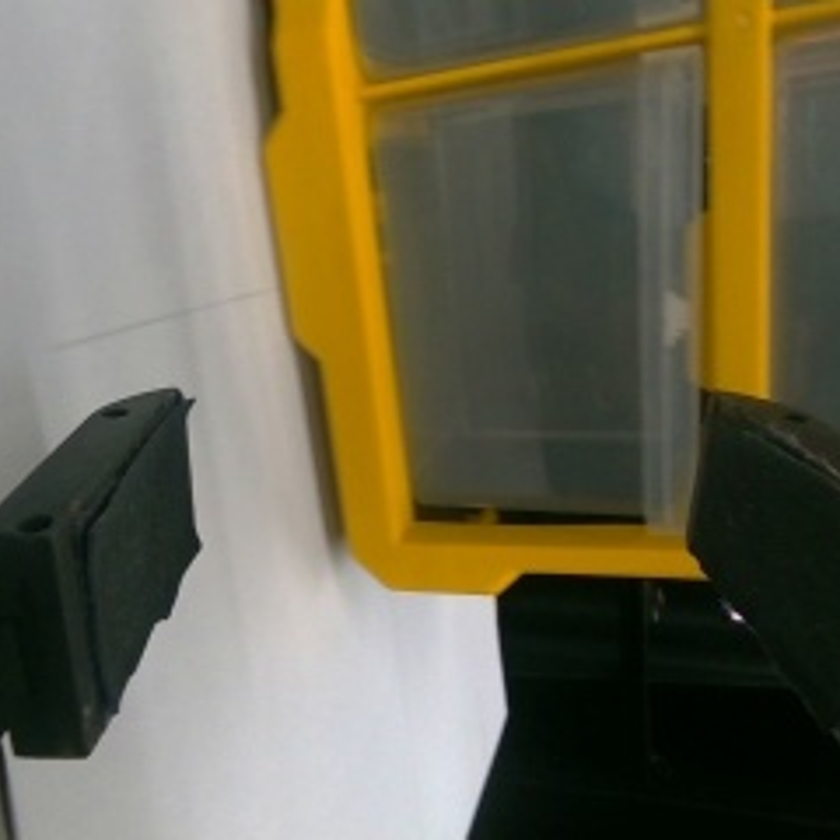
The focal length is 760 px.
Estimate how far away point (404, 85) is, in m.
0.187
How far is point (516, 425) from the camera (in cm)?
20.9
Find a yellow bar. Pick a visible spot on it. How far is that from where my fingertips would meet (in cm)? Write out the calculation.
Where the fingertips would meet: pixel (440, 463), depth ≈ 11.2 cm
Yellow bar: pixel (743, 89), depth ≈ 16.2 cm
Ahead = object depth - fingertip depth = 16.2 - 11.2 = 5.0 cm
Right of the fingertips ≈ 6.9 cm
Down from the fingertips ≈ -7.7 cm
Distance = √(ahead² + right² + down²) = √(5.0² + 6.9² + (-7.7)²) = 11.5 cm
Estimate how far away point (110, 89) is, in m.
0.145
